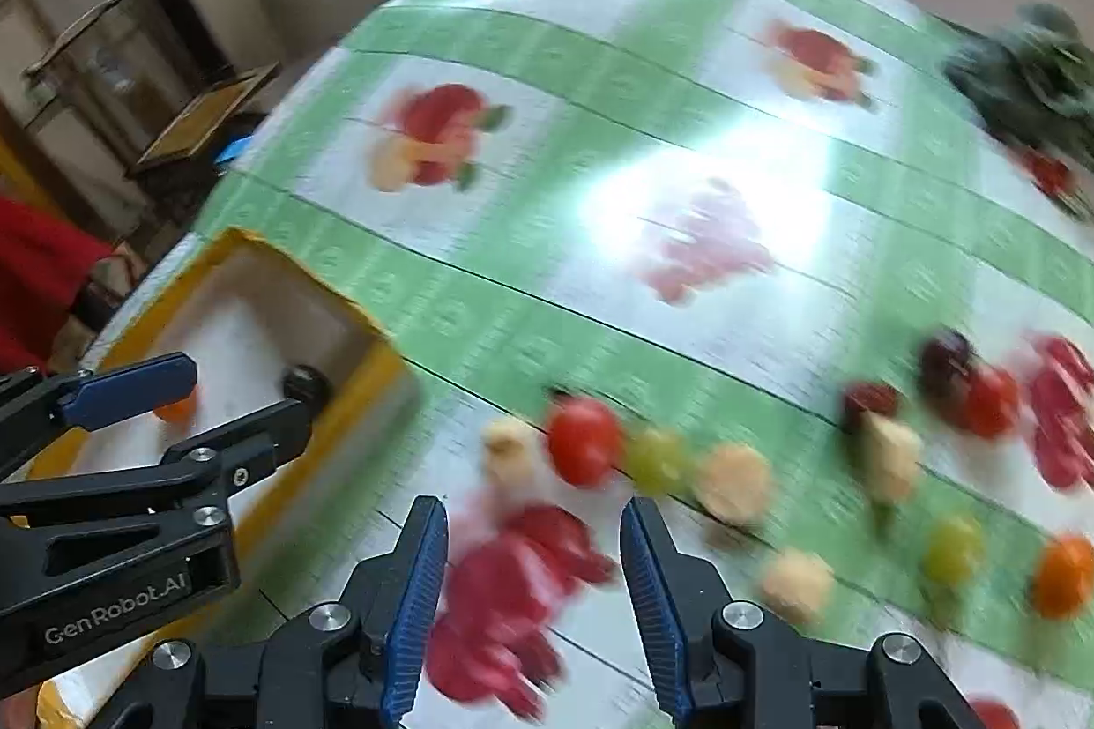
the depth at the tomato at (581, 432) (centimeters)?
20.0 centimeters
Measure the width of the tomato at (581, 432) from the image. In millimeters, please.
29 millimeters
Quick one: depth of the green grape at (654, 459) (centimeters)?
19.5 centimeters
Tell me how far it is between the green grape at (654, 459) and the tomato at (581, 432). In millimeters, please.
29 millimeters
